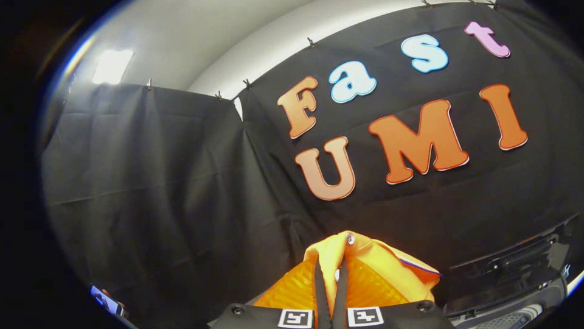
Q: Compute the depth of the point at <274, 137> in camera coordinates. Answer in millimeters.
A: Estimated at 1227 mm.
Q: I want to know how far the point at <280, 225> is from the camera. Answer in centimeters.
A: Roughly 110 cm from the viewpoint.
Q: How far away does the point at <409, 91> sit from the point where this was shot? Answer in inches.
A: About 27 in from the camera.
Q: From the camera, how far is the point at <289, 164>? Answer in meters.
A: Depth: 1.16 m.
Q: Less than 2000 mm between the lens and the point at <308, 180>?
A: yes
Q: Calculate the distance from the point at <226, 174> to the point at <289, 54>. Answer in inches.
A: The distance is about 40 in.
